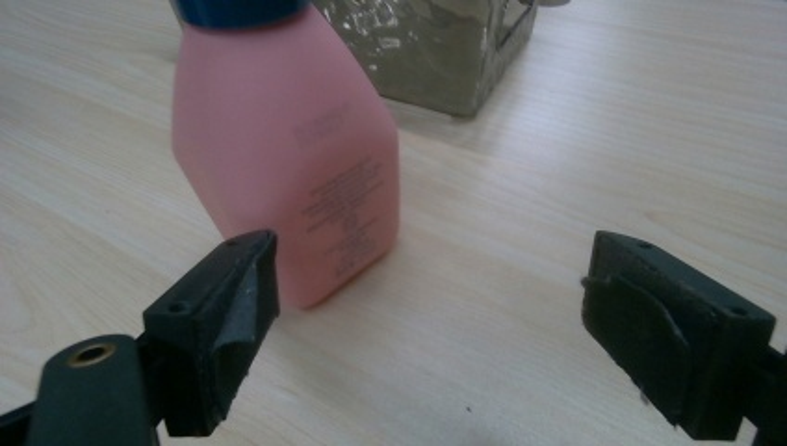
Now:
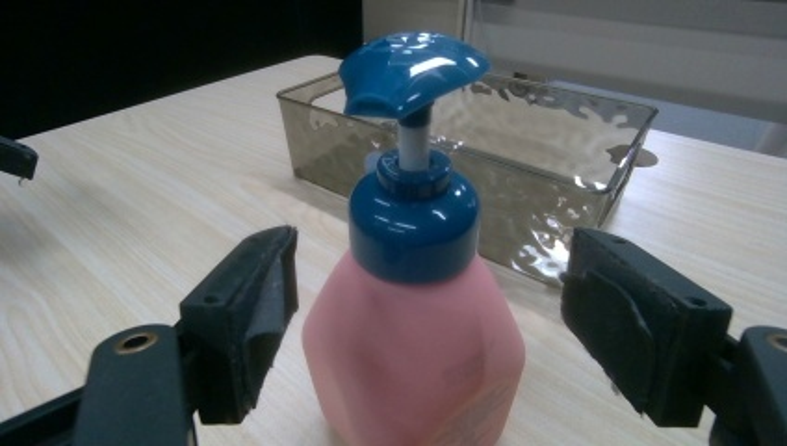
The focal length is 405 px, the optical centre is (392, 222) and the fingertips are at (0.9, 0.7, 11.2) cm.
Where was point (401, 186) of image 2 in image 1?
out of view
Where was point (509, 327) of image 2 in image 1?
[369, 98]
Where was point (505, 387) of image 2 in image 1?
[378, 163]
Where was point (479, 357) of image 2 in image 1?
[334, 119]
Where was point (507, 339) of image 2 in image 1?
[367, 107]
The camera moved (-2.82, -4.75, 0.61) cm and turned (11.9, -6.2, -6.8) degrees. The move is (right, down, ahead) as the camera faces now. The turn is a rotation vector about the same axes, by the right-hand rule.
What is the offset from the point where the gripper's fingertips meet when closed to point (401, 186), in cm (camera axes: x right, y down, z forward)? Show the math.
Match in image 1: out of view, so can't triangulate
Depth: about 10.2 cm
Right of the camera = (x - centre x) * depth / focal length = (401 - 392) * 10.2 / 405 = 0.2 cm
Down from the camera = (y - centre y) * depth / focal length = (186 - 222) * 10.2 / 405 = -0.9 cm
Offset = (right, down, depth) - fingertips = (0.2, -0.9, 10.2) - (0.9, 0.7, 11.2) = (-0.7, -1.6, -1.0) cm
Would closing now pinch that exact spot? no
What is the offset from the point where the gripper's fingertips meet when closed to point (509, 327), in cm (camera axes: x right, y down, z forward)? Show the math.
Match in image 1: (369, 98)
Lens distortion: small
With the camera's turn undone = (369, 98) rotated by (-11.9, 6.2, 6.8) degrees = (422, 186)
Shift in y = 186 - 327 = -141 px
Pixels from centre = 186 - 222 = -36 px
Depth = (focal length * move down - pixels from centre * move ahead) / shift = (405 * (-4.75) - (-36) * 0.61) / (-141) = (-1923.75 - (-21.96)) / (-141) = -1901.79 / (-141) = 13.5 cm
Right of the camera = (x - centre x) * depth / focal length = (509 - 392) * 13.5 / 405 = 3.9 cm
Down from the camera = (y - centre y) * depth / focal length = (327 - 222) * 13.5 / 405 = 3.5 cm
Offset = (right, down, depth) - fingertips = (3.9, 3.5, 13.5) - (0.9, 0.7, 11.2) = (3.0, 2.8, 2.3) cm
Would closing now pinch that exact spot? no
